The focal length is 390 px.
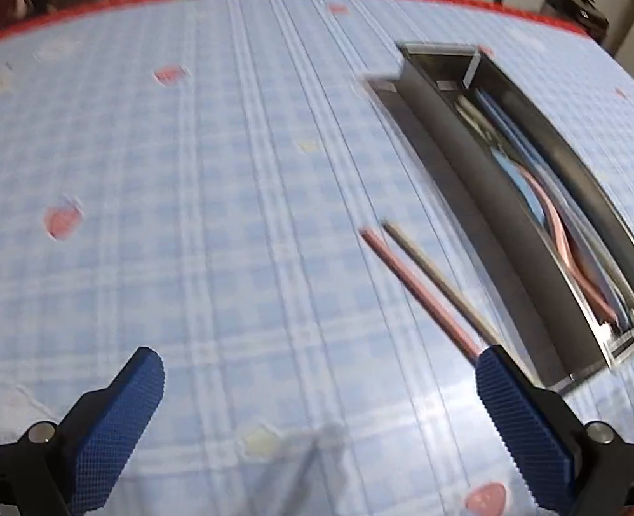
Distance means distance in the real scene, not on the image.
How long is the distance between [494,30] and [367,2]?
18.5cm

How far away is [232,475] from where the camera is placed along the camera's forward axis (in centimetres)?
15.5

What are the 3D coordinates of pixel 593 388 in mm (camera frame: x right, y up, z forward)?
(173, -84, 192)

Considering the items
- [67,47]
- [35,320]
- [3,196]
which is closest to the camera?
[35,320]

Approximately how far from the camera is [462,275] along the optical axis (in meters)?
0.223

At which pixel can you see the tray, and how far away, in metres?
[486,211], 0.246 metres

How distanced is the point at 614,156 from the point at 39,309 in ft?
1.706

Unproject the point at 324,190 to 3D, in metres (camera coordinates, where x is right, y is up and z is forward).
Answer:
(0.005, 0.042, 0.245)

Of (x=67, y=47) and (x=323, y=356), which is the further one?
(x=67, y=47)

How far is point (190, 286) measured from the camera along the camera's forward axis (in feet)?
0.657

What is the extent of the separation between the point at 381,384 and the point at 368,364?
12 mm

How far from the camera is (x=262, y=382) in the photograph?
179mm

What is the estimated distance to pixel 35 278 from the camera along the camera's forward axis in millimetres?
187

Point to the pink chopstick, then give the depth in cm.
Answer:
(417, 291), 21.3 cm

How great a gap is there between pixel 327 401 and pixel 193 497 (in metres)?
0.079

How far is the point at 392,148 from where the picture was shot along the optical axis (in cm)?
27.3

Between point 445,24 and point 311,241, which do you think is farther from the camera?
point 445,24

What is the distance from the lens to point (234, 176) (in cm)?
24.2

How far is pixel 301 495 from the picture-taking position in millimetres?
153
